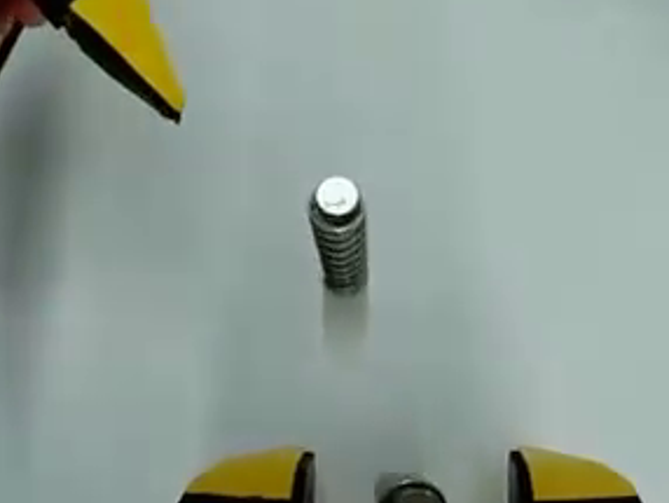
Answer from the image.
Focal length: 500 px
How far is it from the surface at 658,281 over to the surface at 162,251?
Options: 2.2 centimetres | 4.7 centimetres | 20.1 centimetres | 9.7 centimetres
20.1 centimetres
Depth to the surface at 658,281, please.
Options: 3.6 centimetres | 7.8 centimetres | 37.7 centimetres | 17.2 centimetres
17.2 centimetres
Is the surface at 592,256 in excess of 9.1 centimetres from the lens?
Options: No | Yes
Yes
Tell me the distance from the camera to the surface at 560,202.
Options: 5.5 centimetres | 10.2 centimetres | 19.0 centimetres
19.0 centimetres
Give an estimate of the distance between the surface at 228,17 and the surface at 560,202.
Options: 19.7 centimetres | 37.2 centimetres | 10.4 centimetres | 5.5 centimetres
19.7 centimetres
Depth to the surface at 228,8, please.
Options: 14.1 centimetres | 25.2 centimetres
25.2 centimetres
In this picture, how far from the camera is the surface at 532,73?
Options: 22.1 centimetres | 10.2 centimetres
22.1 centimetres
